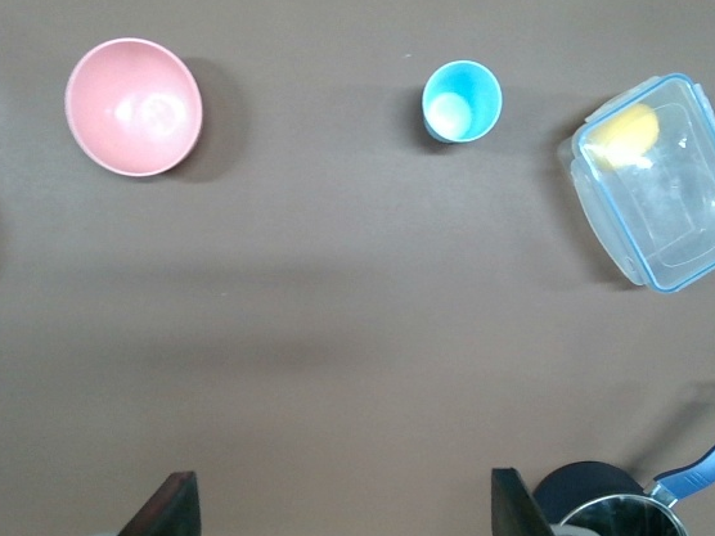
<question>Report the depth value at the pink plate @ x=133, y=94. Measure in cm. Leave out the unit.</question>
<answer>54.7</answer>
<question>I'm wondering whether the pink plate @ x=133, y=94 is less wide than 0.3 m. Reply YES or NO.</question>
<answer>YES</answer>
